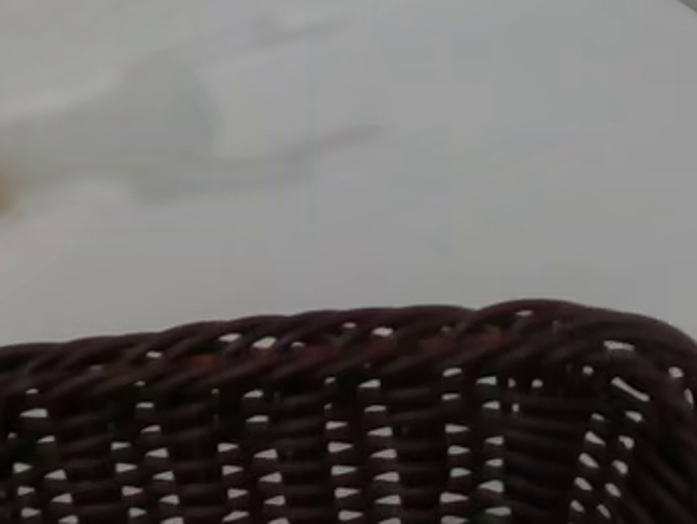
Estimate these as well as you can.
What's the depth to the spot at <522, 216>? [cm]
44.1 cm.

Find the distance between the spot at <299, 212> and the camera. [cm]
46.0 cm.

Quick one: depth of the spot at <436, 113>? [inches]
19.3 in.

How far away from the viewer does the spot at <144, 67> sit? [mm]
540 mm.

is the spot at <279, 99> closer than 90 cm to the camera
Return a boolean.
True

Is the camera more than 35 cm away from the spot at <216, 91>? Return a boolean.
True

